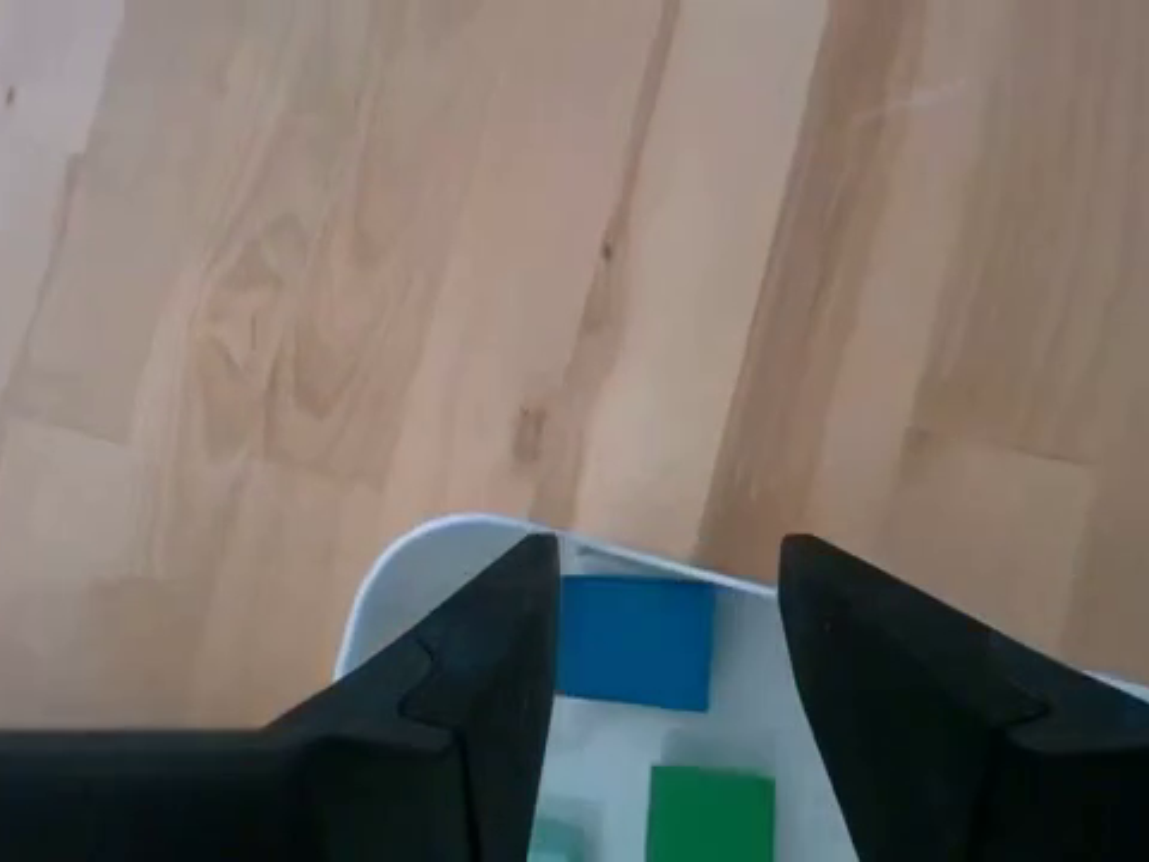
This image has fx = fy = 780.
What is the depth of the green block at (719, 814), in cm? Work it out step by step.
True size ~ 3.2 cm
Opposite edges: (649, 814), (774, 814)
Size in pixels = 774 - 649 = 125 px
Depth = focal length * true size / size in pixels = 780 * 3.2 / 125 = 20.0 cm
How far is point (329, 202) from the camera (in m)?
0.244
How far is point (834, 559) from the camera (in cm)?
9.2
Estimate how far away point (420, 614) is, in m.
0.161
